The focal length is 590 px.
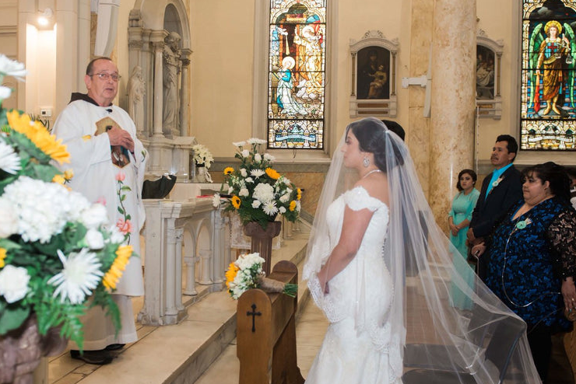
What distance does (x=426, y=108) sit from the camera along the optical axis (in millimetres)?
9569

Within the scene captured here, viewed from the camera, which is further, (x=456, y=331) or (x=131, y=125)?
(x=131, y=125)

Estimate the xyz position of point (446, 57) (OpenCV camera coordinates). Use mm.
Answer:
(2286, -1935, 8488)

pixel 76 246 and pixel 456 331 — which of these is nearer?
pixel 76 246

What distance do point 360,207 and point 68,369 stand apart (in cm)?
215

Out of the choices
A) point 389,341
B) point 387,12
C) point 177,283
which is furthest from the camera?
point 387,12

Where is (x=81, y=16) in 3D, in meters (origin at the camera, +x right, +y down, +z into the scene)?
(-2.76, -2.35, 7.96)

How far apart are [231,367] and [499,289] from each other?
2108mm

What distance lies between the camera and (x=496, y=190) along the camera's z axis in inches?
207

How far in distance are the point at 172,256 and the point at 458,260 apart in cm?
233

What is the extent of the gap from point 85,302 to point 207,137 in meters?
12.4

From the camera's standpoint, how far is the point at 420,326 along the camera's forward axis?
3305 millimetres

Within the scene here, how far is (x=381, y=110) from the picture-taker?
1285 centimetres

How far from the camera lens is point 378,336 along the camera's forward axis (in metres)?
2.99

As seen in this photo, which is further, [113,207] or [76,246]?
[113,207]

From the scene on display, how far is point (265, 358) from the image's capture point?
3021mm

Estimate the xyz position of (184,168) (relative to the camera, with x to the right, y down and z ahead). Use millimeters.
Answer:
(-1923, -437, 10915)

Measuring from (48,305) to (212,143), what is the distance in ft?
40.7

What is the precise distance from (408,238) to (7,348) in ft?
7.50

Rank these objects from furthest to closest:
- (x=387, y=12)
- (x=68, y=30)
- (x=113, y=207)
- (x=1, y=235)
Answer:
(x=387, y=12) → (x=68, y=30) → (x=113, y=207) → (x=1, y=235)

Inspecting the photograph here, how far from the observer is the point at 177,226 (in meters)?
4.81

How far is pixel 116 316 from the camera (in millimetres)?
1411

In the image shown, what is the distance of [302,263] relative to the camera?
8616 millimetres
